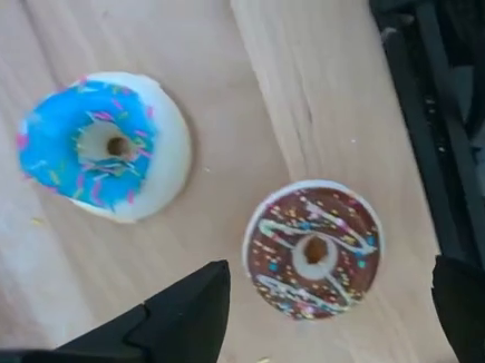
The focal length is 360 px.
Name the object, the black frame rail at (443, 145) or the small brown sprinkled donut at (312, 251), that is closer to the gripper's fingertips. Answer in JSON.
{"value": "small brown sprinkled donut"}
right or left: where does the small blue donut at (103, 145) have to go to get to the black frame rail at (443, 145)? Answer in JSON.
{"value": "right"}
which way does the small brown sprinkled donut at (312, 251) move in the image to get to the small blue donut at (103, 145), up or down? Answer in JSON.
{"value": "up"}
